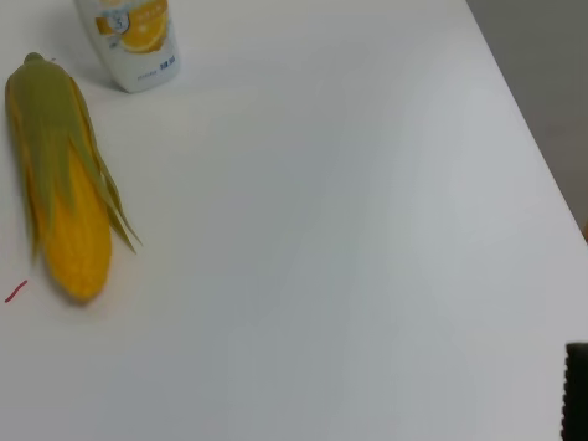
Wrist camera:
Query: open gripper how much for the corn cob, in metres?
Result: 0.047 m
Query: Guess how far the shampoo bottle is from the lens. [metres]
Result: 0.463 m
